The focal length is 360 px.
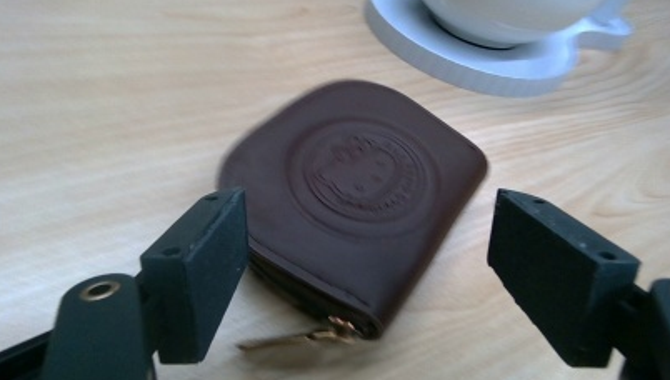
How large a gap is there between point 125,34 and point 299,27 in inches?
4.27

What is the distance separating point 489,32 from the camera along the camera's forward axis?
0.24 meters

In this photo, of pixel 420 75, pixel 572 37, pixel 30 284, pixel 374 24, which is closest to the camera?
pixel 30 284

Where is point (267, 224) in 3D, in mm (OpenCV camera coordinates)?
(-23, 12, 125)

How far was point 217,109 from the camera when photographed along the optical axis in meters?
0.19

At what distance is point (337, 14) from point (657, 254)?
25.1cm

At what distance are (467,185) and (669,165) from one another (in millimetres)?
180

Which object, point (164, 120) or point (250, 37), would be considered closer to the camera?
point (164, 120)

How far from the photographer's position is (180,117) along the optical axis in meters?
0.18

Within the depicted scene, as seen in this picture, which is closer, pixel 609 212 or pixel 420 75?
pixel 609 212

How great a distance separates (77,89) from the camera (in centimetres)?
17.8

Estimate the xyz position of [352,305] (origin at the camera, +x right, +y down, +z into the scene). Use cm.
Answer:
(0.6, 3.7, 11.4)

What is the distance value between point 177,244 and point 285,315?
72 mm

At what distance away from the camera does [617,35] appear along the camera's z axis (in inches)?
12.57

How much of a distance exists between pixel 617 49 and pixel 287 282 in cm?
38.7

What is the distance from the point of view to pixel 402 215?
0.446 ft

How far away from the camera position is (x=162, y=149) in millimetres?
166

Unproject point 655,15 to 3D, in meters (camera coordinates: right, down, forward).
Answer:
(0.370, -0.201, 0.415)

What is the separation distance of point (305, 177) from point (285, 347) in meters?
0.06

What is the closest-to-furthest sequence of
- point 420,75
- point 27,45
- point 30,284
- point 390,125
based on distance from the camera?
point 30,284
point 390,125
point 27,45
point 420,75

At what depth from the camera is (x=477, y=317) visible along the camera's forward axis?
0.14 metres

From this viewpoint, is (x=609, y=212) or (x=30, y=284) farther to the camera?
(x=609, y=212)

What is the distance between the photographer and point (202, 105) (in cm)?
18.7
